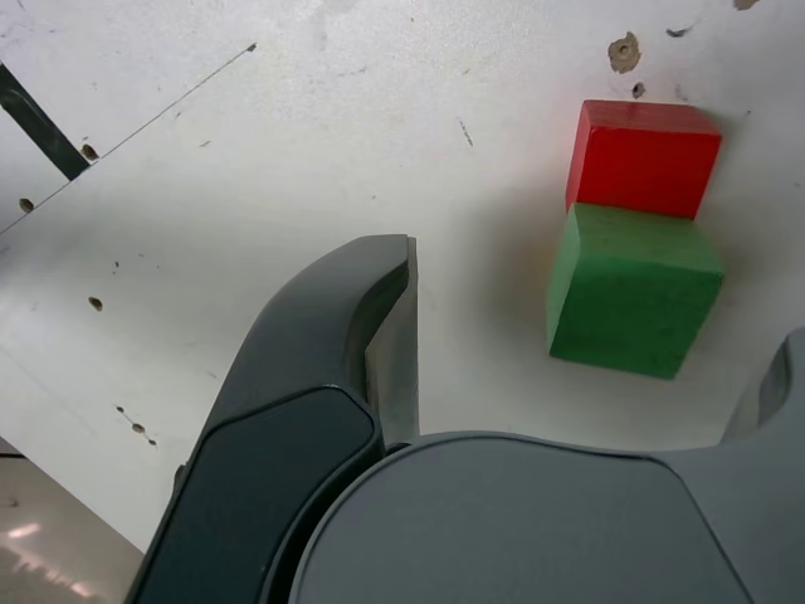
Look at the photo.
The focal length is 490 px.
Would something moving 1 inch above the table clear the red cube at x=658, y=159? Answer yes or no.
no
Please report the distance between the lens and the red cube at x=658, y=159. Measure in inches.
6 inches
